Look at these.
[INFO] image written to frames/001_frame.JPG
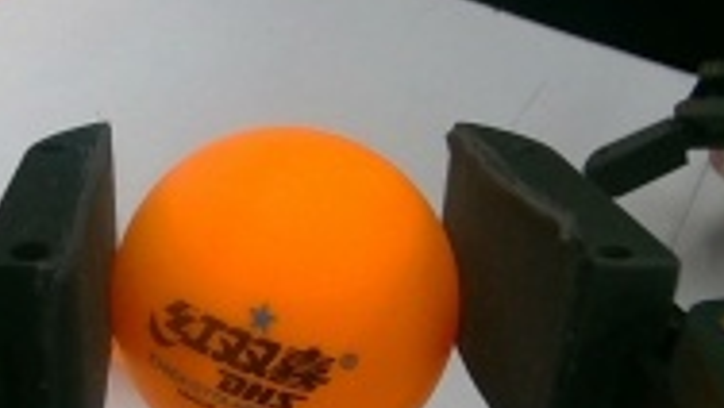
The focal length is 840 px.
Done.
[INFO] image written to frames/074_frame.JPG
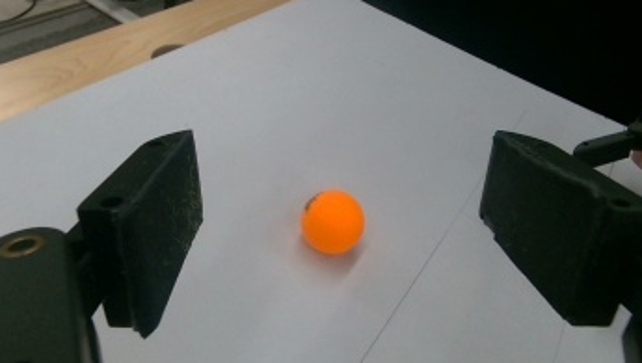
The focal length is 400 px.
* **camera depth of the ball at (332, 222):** 239 mm
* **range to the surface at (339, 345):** 223 mm
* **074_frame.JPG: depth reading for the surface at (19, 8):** 1610 mm
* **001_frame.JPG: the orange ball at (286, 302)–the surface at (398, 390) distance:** 19 mm
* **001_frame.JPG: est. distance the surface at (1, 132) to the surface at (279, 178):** 335 mm
